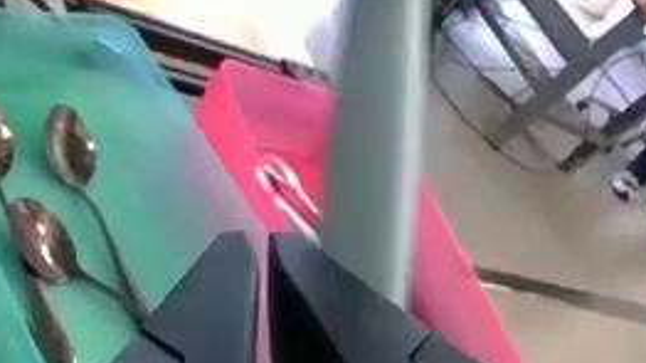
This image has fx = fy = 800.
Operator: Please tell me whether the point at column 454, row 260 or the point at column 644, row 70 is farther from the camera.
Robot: The point at column 644, row 70 is further.
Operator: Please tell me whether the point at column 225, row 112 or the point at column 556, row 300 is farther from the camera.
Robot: The point at column 556, row 300 is further.
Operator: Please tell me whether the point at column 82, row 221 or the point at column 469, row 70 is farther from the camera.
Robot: The point at column 469, row 70 is further.
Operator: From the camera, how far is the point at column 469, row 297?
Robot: It's roughly 62.0 cm from the lens.
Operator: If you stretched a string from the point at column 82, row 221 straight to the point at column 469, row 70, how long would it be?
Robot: I get 347.4 cm.
